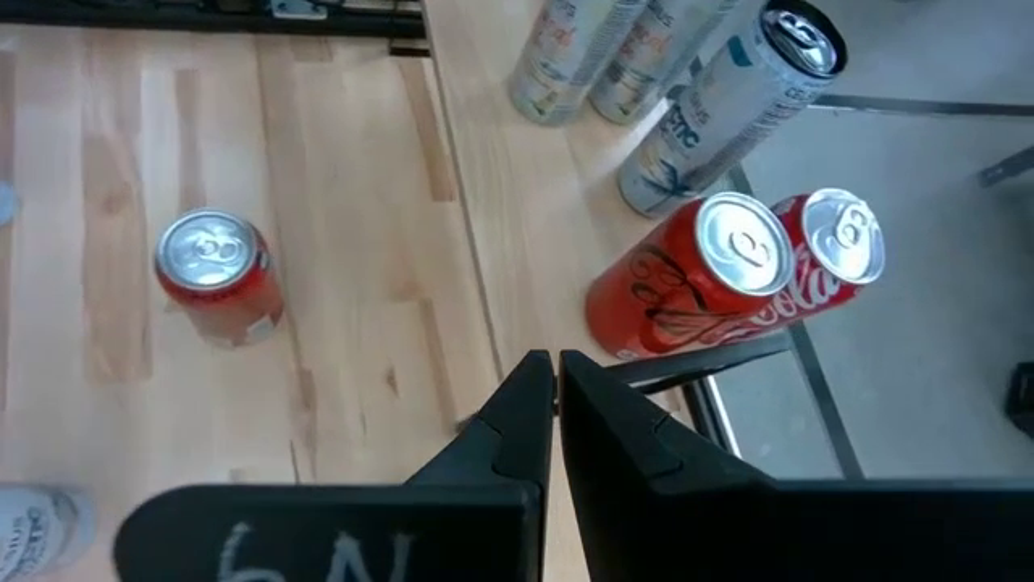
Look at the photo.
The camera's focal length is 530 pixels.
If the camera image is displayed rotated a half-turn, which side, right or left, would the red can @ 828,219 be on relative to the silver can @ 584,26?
left

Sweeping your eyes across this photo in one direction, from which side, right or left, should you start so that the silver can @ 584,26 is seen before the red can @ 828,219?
left

